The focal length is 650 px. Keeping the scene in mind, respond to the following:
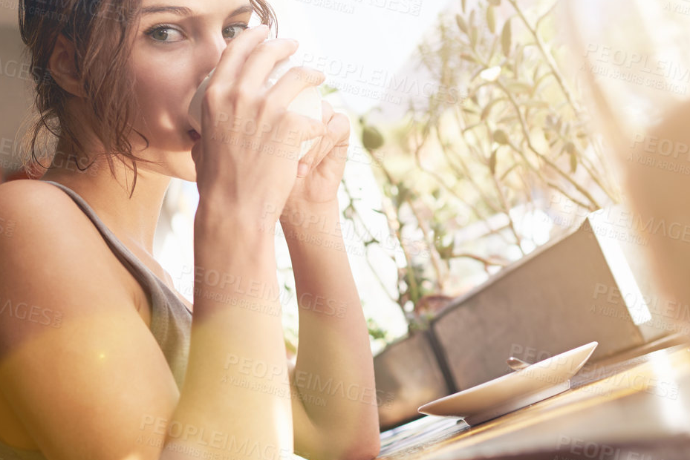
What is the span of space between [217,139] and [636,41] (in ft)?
1.01

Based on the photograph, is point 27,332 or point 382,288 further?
point 382,288

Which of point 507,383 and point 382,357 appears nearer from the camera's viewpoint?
point 507,383

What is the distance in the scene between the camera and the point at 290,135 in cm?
48

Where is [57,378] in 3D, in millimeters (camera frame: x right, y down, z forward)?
(-195, 100, 445)

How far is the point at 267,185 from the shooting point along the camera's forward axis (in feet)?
1.57

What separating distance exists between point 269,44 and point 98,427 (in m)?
0.30

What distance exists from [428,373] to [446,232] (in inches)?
10.5

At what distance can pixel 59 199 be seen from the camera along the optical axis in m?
0.51

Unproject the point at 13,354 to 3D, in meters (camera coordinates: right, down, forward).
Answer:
(-0.24, 0.09, 0.46)

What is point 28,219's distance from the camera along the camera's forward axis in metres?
0.48

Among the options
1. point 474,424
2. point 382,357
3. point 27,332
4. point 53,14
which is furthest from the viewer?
point 382,357

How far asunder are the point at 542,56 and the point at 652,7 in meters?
0.55

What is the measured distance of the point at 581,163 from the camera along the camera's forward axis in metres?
0.77

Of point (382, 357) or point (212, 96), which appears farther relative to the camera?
point (382, 357)

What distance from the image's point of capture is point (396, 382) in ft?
2.92

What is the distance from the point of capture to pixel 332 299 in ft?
2.35

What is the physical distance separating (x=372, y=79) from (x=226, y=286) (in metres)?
0.63

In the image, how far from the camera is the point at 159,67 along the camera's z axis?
2.11 ft

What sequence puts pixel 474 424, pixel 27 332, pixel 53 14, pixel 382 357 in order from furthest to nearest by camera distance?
pixel 382 357 > pixel 53 14 > pixel 474 424 > pixel 27 332

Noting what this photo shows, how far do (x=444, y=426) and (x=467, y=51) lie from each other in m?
0.51

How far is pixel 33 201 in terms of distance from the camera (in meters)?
0.49

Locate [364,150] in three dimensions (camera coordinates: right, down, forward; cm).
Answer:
(3, -13, 100)
